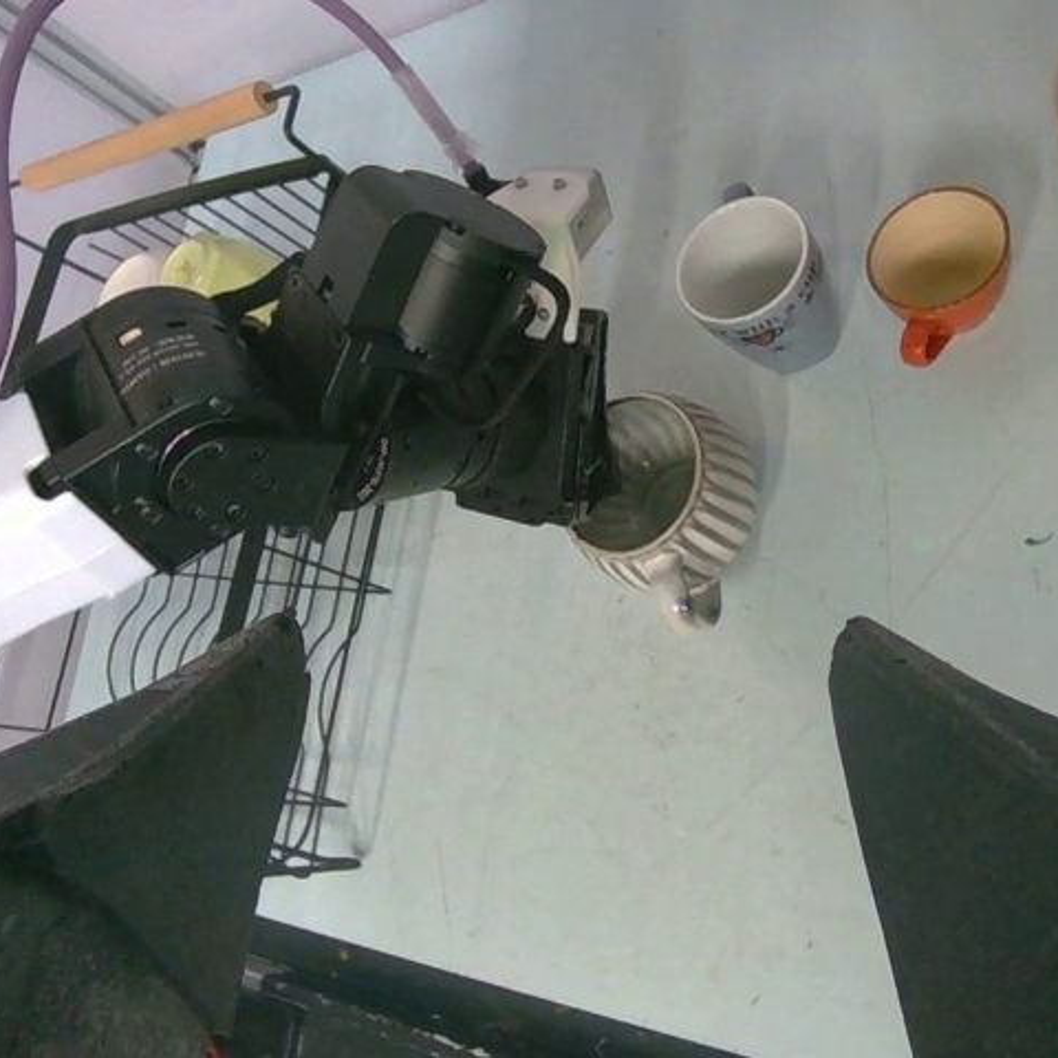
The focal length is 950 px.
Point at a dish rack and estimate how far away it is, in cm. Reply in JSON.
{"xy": [157, 640], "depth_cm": 75.8}
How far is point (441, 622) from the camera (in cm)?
61.1
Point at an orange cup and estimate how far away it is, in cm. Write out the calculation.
Location: (942, 236)
Opposite edges: (915, 198), (971, 327)
Size in the image = √((971 - 915)² + (327 - 198)²) = 141 px
Real size ≈ 7.0 cm
Depth = focal length · real size / size in the image = 950 · 7.0 / 141 = 47.2 cm
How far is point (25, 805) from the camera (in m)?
0.08
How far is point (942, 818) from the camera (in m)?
0.11
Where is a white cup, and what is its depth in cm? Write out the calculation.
Location: (752, 276)
Opposite edges: (698, 224), (834, 343)
Size in the image = √((834 - 698)² + (343 - 224)²) = 181 px
Real size ≈ 9.4 cm
Depth = focal length · real size / size in the image = 950 · 9.4 / 181 = 49.3 cm
